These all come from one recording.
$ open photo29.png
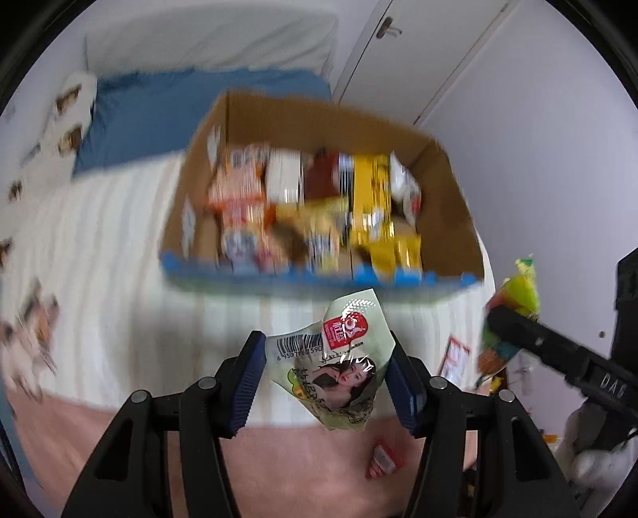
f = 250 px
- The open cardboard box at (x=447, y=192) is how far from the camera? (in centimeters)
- 30.8 cm
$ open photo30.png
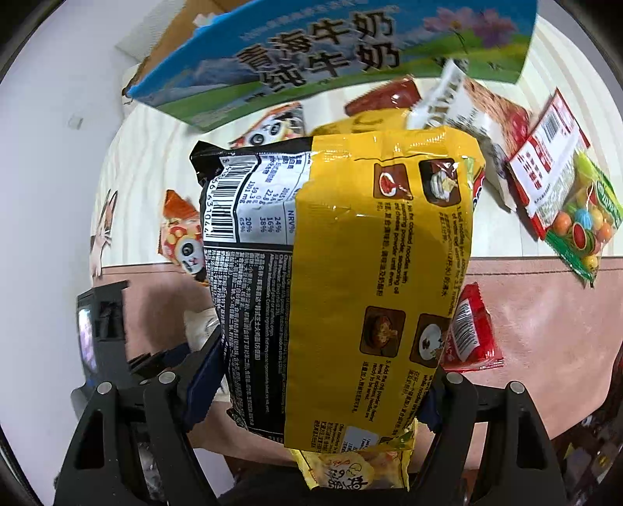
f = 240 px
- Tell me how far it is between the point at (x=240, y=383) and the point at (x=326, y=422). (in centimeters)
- 3.8 cm
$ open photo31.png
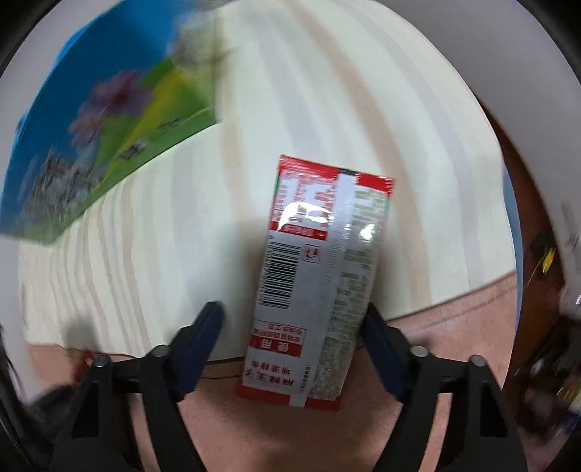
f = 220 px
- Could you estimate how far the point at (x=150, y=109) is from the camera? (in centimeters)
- 8.0 cm
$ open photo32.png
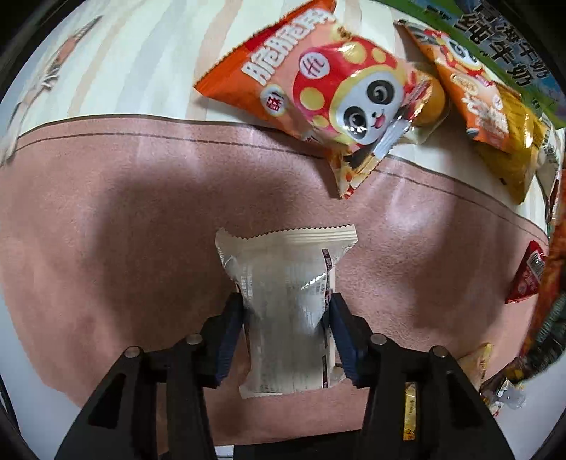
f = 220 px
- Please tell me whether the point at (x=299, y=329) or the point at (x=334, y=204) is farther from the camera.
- The point at (x=334, y=204)
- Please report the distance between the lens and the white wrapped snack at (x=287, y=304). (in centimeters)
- 9.8 cm
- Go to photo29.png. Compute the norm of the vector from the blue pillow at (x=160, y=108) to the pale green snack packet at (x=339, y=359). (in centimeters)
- 104.6 cm
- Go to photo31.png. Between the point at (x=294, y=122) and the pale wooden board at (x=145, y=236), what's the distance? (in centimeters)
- 10.7 cm
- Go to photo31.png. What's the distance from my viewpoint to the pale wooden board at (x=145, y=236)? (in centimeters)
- 11.6 cm
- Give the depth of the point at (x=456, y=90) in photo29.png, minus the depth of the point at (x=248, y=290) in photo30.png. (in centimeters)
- 102.7 cm
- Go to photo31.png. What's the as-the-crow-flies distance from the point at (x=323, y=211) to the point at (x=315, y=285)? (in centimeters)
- 3.2 cm
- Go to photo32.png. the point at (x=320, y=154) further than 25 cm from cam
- No
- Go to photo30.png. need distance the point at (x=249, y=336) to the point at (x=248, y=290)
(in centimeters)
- 1.7 cm
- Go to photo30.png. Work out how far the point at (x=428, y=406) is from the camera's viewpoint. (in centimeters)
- 6.8 cm
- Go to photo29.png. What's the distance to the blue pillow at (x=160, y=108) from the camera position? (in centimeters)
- 63.6 cm
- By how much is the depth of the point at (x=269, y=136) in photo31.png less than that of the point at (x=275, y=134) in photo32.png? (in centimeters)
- 2.2 cm
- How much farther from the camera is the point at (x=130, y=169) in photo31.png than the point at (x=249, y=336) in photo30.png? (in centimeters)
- 3.7 cm
